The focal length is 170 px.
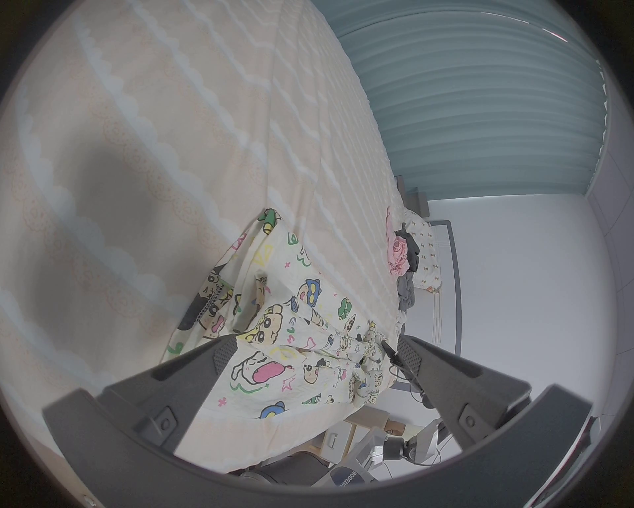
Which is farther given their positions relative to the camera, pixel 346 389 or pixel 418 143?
pixel 418 143

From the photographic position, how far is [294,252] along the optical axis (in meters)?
0.189

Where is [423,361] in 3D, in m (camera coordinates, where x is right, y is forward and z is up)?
(0.052, 0.066, -0.052)

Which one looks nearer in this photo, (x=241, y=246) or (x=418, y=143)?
(x=241, y=246)

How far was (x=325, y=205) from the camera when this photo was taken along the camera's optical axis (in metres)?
0.291

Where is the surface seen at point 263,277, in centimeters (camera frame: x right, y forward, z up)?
(-4.6, 14.5, -2.0)

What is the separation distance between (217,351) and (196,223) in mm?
100

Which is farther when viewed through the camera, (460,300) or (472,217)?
(472,217)

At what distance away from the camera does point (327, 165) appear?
0.304 meters

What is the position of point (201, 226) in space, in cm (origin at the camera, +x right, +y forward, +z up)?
(-9.4, 12.2, 2.3)

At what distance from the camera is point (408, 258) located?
89.8 cm

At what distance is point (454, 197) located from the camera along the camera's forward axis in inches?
59.21

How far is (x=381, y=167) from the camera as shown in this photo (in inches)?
31.40

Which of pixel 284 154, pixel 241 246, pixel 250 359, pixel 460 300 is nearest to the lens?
pixel 250 359

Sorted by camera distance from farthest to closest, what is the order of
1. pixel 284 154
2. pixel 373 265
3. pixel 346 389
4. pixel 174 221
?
pixel 373 265 → pixel 346 389 → pixel 284 154 → pixel 174 221

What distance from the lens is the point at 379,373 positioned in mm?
420

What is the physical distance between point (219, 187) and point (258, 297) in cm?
10.3

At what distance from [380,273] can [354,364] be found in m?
0.367

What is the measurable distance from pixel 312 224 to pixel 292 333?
15.5 centimetres

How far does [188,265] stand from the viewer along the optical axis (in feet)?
0.370

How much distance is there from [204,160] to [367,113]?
927mm

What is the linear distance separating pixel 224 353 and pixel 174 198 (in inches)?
4.50

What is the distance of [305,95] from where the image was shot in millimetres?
247
